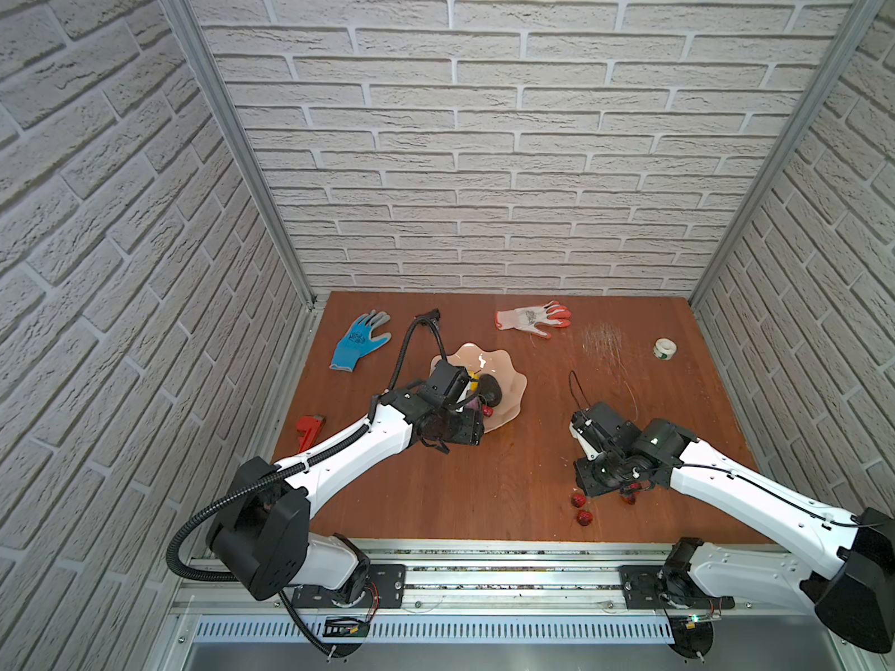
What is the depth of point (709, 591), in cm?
62.7
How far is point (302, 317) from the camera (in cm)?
125.8
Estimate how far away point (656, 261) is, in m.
1.200
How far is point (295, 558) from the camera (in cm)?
44.9
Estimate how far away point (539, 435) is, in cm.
95.8
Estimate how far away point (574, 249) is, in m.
1.160
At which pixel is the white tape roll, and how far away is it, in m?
(665, 349), 1.101 m
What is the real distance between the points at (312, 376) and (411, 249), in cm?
43.7
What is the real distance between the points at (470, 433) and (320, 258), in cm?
73.9
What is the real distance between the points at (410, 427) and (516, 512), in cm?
40.1
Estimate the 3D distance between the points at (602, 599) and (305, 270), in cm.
110.5
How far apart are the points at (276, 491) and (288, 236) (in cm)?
83.2
